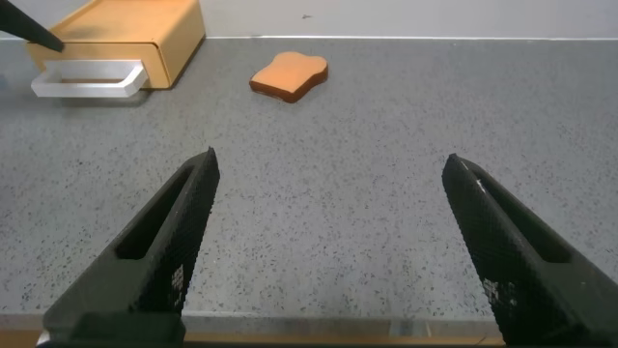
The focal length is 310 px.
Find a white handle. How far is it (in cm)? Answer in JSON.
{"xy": [127, 71], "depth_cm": 46.7}
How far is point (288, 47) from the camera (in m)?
0.604
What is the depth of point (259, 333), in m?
0.252
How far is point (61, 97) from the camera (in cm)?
48.8
